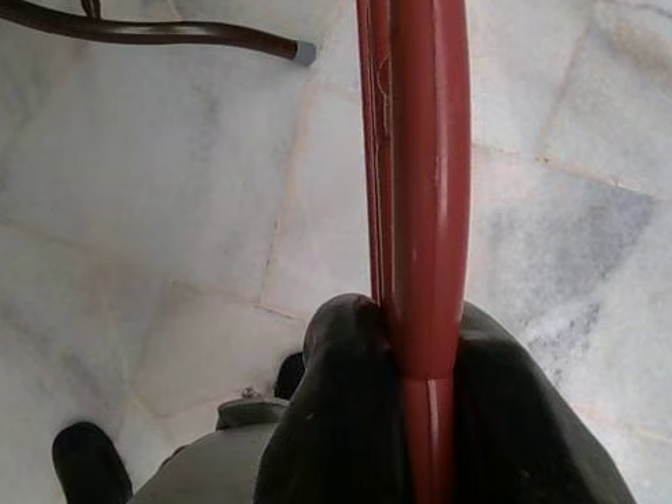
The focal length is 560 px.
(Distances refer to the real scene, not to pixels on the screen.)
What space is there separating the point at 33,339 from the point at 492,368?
666mm

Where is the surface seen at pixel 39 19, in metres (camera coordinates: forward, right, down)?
(0.473, -0.252, -0.197)

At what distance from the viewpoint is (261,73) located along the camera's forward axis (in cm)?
64.4

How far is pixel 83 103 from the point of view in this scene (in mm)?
642

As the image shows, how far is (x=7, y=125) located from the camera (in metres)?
0.639

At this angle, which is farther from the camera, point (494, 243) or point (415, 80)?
point (494, 243)

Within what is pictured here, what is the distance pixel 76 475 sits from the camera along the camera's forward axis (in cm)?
58.2

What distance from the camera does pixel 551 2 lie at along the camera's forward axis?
65.6 centimetres

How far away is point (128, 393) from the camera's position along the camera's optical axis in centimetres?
61.4

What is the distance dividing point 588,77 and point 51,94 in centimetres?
61.5

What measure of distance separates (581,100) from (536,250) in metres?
0.178

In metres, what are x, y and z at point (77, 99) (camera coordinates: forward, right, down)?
(0.642, -0.299, -0.176)

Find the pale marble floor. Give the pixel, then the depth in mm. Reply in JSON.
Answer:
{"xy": [81, 228], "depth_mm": 630}

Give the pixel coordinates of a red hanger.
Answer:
(426, 213)

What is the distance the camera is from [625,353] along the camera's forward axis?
62.7 cm

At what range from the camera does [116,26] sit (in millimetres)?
509

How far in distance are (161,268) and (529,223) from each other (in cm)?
41.8

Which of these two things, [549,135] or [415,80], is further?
[549,135]
